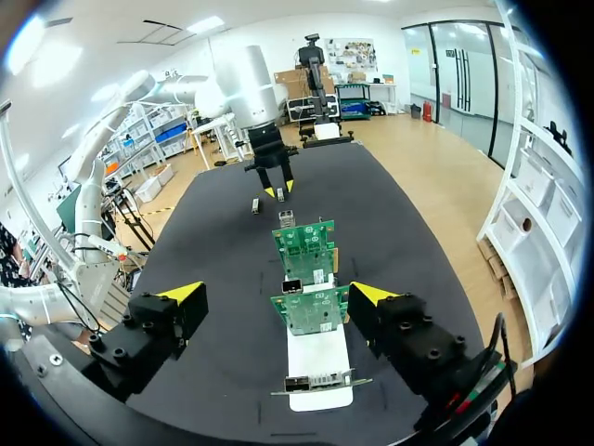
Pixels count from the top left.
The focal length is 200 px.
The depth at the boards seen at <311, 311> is 0.5 ft.
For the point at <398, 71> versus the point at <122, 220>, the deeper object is the point at <398, 71>.
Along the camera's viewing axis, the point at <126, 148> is 7.7 ft out.
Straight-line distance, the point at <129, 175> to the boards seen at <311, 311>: 19.7 ft.
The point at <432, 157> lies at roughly 6.1 ft from the camera.
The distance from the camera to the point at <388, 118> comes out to 10.3 ft.
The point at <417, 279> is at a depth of 0.8 ft.
